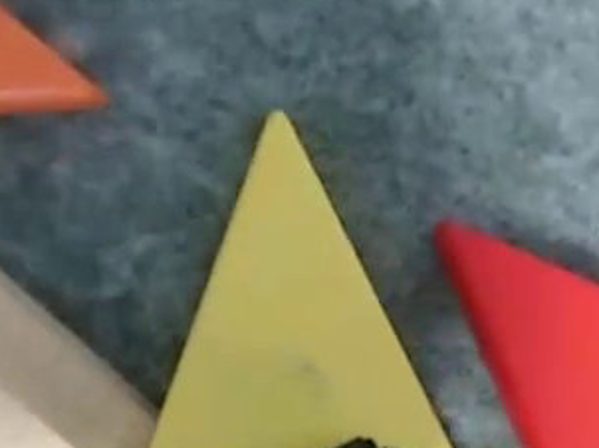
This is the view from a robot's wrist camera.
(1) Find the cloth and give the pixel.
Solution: Not in frame.
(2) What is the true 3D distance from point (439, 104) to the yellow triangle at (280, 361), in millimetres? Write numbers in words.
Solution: Forty-six millimetres.
